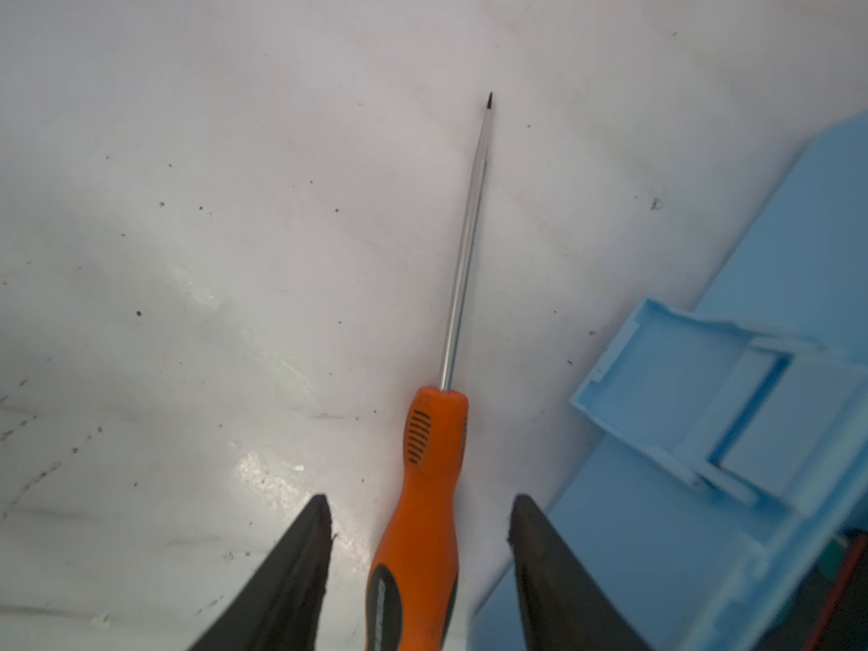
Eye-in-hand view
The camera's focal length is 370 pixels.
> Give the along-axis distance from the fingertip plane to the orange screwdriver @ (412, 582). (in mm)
7
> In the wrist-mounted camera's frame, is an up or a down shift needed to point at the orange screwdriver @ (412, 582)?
down
